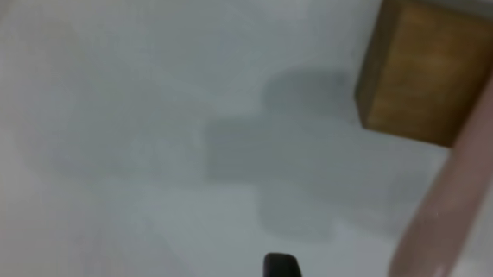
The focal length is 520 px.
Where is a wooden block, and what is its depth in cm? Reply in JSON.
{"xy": [428, 62], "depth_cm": 13.0}
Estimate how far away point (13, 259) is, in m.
0.214
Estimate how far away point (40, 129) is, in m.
0.191
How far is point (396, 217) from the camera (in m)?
0.180
